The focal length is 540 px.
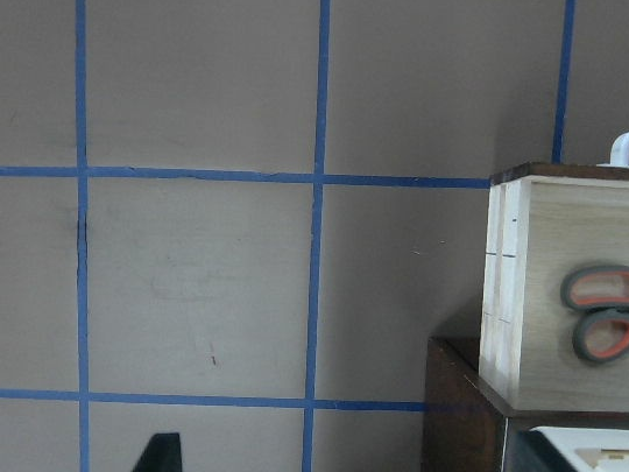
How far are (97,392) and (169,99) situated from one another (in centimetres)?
31.6

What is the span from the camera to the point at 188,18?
534mm

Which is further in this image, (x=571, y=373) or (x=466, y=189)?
(x=466, y=189)

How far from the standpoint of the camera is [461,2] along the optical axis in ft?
1.767

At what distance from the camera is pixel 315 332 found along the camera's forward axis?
0.564 metres

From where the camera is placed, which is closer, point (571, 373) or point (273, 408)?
point (571, 373)

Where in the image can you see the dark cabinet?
(457,435)

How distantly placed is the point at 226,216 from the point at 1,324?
0.866 feet

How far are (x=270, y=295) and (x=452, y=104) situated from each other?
26.8 cm

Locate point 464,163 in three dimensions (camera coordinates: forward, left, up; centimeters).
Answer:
(55.2, -15.2, 7.3)

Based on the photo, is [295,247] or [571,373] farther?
[295,247]

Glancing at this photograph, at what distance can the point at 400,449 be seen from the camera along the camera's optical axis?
577 millimetres

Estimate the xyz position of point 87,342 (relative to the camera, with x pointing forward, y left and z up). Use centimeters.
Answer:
(56.0, 23.9, -11.2)

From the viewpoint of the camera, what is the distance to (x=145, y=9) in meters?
0.532

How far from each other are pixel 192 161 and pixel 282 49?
0.469 feet

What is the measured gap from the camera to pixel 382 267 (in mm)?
559

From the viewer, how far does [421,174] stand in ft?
1.812

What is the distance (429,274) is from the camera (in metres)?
0.561
